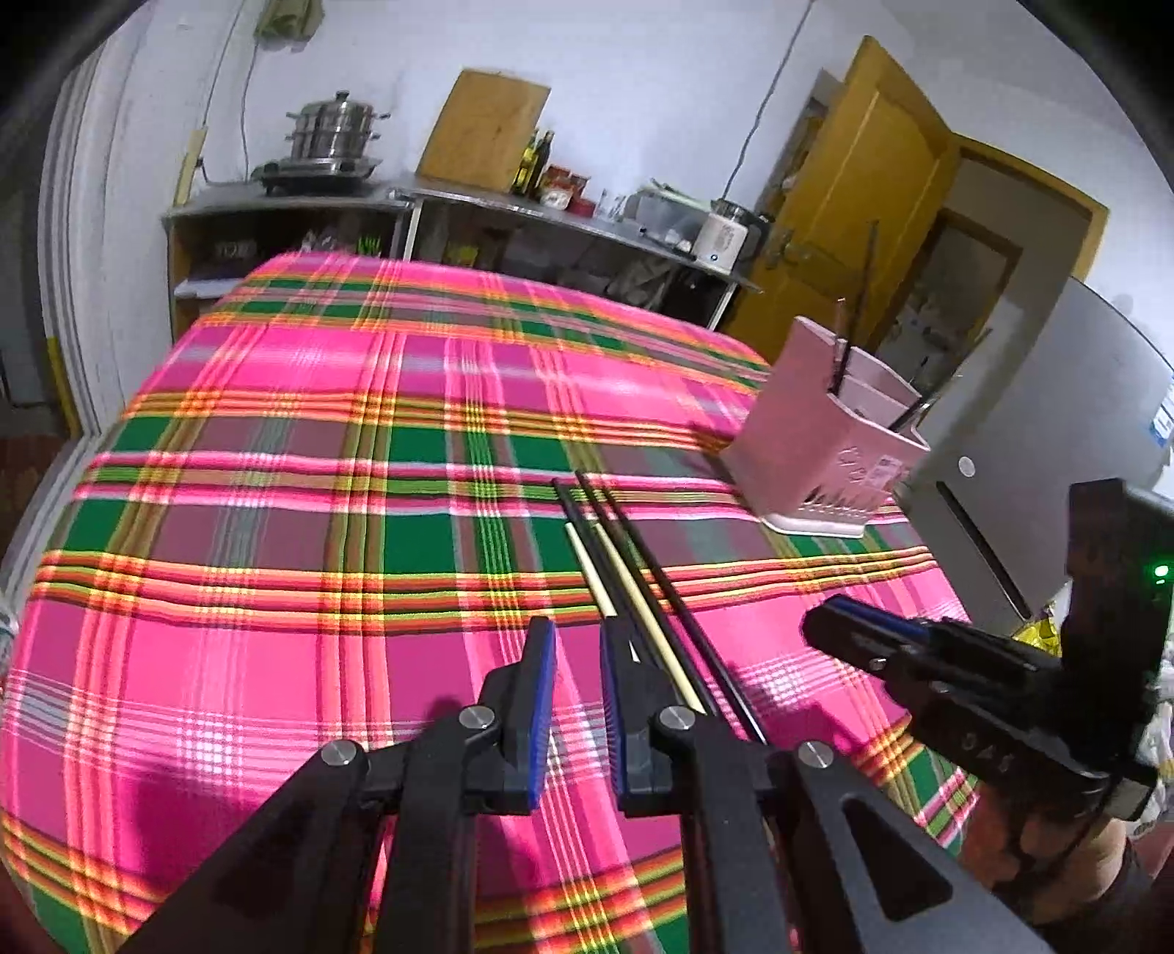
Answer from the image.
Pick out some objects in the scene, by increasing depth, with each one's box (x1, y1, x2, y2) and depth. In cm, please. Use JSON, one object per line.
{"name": "black chopstick", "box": [600, 486, 768, 744], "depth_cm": 20.6}
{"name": "beige chopstick", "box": [591, 521, 706, 714], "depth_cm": 21.6}
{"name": "beige chopstick", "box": [564, 522, 618, 617], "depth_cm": 22.5}
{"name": "black chopstick", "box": [551, 479, 664, 669], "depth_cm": 24.0}
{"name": "pink plastic utensil holder", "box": [721, 317, 929, 538], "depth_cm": 29.1}
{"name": "clear plastic container", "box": [625, 186, 709, 246], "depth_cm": 129.5}

